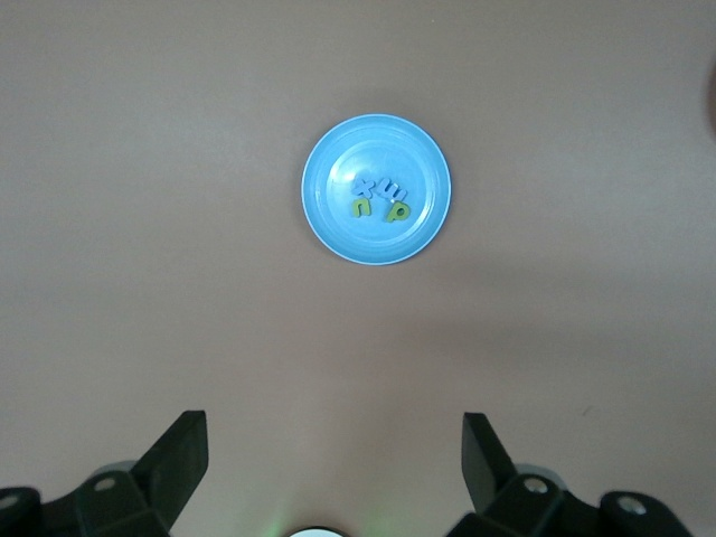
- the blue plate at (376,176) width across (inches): 7.8
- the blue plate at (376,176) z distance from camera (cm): 59.5
